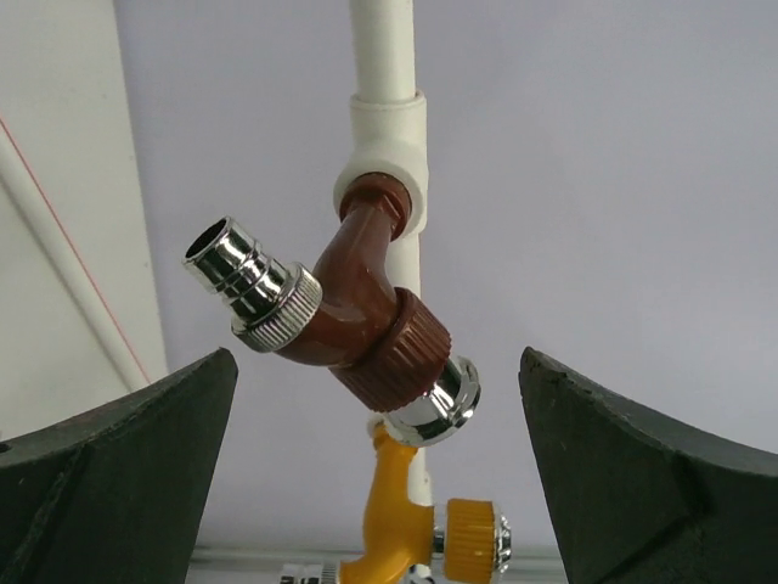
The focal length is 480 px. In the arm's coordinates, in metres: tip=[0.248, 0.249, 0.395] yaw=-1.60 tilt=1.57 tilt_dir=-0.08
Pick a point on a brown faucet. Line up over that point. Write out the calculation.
Brown faucet: pixel (359, 323)
Going straight down, the gripper lands at: (377, 360)
Error right in the picture ≈ -0.024 m
Error up in the picture ≈ -0.002 m
Picture right, in the arm's axes = (cos(yaw), sin(yaw)) = (cos(-1.60), sin(-1.60)) = (-0.029, -1.000)
Picture up, in the arm's axes = (-sin(yaw), cos(yaw)) = (1.000, -0.029)
Move = error right × picture right + error up × picture up = -0.024 × (-0.029, -1.000) + (-0.002) × (1.000, -0.029) = (-0.001, 0.024) m
New position = tip + move = (0.248, 0.249) + (-0.001, 0.024) = (0.247, 0.273) m
Distance to move = √((-0.001)² + 0.024²) = 0.024 m
Already lined up (within 0.02 m)? 0.024 ≥ 0.02, so no
